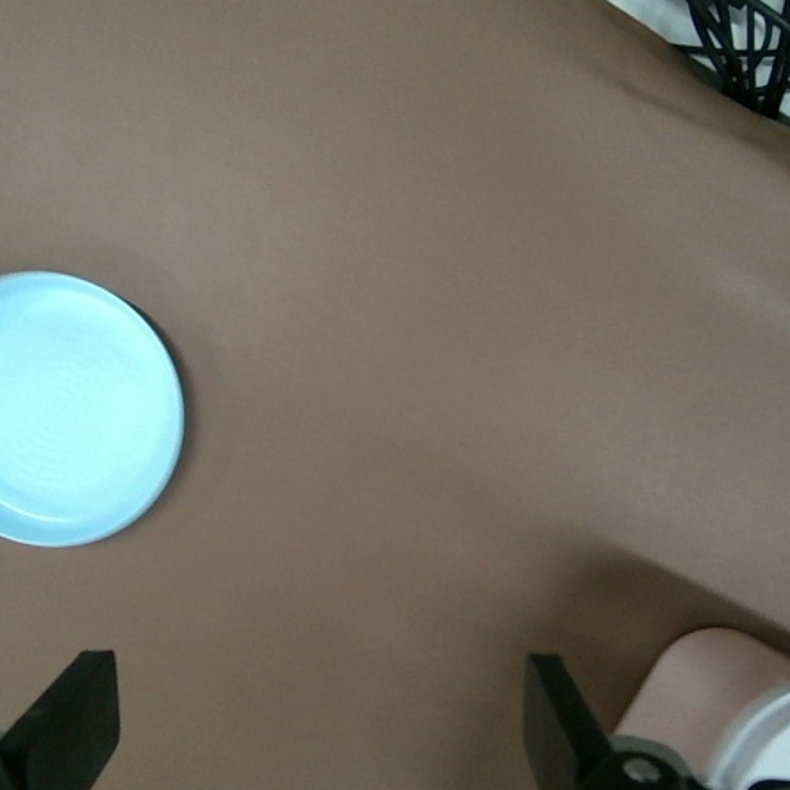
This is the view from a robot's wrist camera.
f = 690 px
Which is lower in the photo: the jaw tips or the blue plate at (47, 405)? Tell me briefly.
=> In the photo, the jaw tips appear lower than the blue plate at (47, 405).
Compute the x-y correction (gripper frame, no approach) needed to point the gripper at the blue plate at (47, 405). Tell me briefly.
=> Move 209 mm left and 52 mm up.
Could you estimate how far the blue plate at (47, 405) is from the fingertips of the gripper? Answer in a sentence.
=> The gap between the jaw tips and the blue plate at (47, 405) is about 383 mm.
